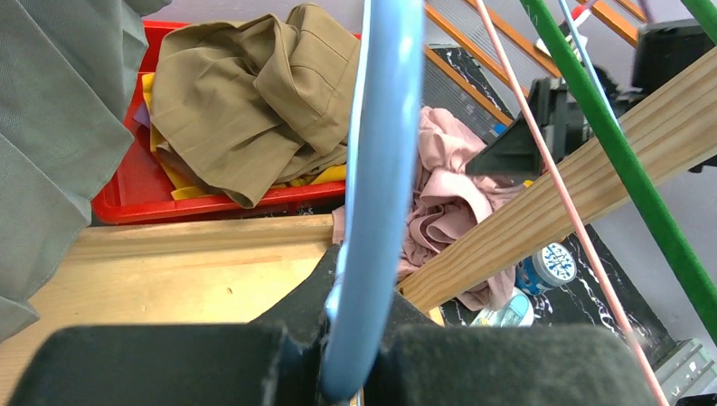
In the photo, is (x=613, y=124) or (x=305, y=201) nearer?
(x=613, y=124)

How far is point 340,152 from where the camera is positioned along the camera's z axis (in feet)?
1.641

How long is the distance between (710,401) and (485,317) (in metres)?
0.261

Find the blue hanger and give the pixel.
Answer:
(382, 165)

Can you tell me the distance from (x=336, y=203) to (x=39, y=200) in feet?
1.123

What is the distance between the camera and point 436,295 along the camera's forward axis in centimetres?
44.1

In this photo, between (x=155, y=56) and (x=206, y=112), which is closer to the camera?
(x=206, y=112)

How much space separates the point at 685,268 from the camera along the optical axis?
18.6cm

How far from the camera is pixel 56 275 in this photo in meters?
0.400

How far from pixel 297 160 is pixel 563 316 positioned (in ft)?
1.594

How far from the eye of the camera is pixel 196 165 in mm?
417

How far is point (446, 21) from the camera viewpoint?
771 millimetres

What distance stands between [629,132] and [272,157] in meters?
0.326

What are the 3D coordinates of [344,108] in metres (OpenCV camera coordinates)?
(-0.015, -0.109, 0.450)

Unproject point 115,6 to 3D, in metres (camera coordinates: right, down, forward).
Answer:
(-0.152, -0.123, 0.241)

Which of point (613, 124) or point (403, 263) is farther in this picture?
point (403, 263)

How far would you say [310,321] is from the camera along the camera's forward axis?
7.8 centimetres

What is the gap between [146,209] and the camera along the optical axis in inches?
15.56
